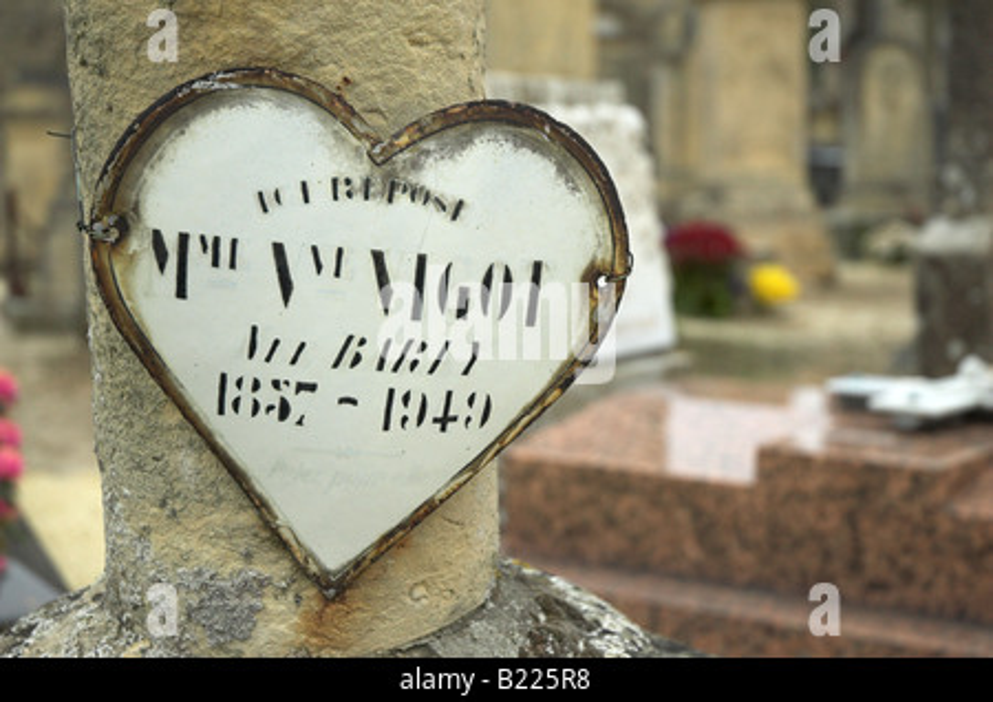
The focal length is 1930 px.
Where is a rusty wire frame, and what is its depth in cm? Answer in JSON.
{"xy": [378, 153], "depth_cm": 105.1}
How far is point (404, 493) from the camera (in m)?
1.09
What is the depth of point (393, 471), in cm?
108.4
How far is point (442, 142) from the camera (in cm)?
105.8
